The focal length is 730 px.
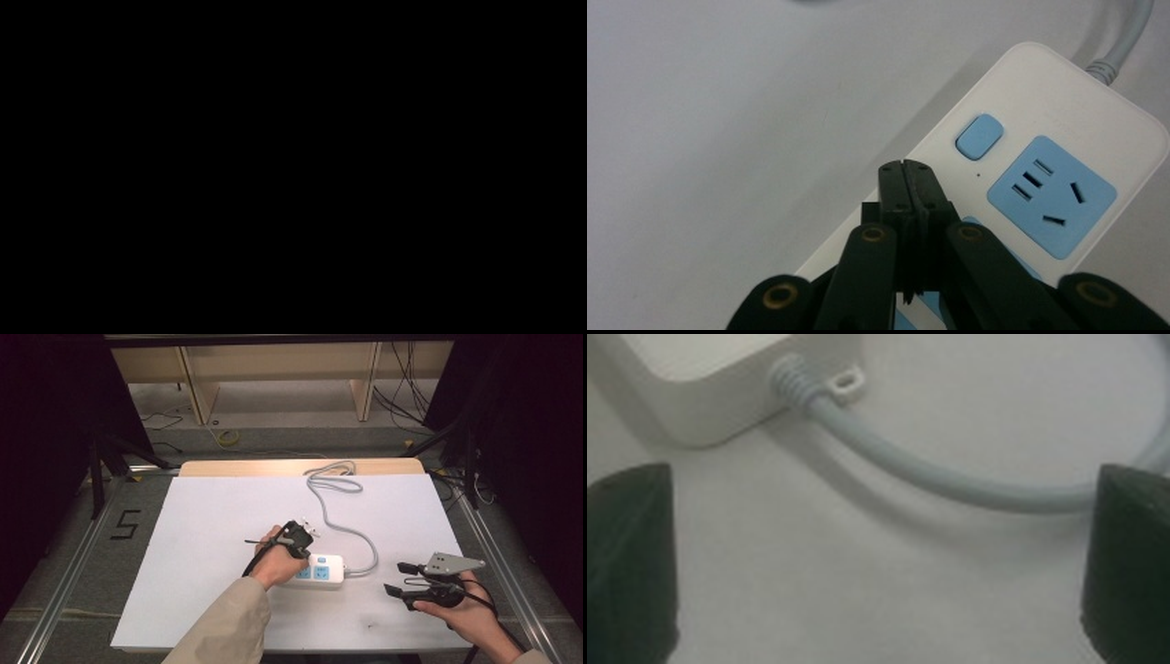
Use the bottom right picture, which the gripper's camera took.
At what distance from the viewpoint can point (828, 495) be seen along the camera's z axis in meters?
0.201

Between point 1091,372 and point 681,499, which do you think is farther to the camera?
point 1091,372

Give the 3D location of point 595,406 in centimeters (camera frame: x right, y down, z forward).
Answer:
(-8.9, -2.9, 22.0)

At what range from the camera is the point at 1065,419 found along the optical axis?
218 mm

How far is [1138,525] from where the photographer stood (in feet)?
0.297

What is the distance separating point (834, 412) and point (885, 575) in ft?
0.149

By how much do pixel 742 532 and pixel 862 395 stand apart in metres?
0.060

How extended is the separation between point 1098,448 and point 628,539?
0.529 feet

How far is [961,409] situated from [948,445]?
0.015 metres

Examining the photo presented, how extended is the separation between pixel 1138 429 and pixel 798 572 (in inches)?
4.24

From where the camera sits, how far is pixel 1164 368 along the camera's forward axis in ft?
0.758

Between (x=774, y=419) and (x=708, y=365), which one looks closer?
(x=708, y=365)

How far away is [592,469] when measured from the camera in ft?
0.675

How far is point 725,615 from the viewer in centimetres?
17.9

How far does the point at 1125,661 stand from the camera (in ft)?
0.312

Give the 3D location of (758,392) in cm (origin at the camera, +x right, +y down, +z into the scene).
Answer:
(-3.5, -3.0, 20.3)

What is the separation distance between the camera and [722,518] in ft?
0.643

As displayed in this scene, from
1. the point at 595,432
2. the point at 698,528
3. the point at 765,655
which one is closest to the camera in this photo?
the point at 765,655

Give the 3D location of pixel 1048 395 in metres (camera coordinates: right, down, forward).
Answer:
(0.051, -0.032, 0.224)

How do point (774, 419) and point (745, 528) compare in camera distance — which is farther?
point (774, 419)

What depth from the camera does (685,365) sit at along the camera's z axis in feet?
0.623

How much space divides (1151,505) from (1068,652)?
93mm

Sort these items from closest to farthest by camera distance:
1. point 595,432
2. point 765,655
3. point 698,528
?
1. point 765,655
2. point 698,528
3. point 595,432
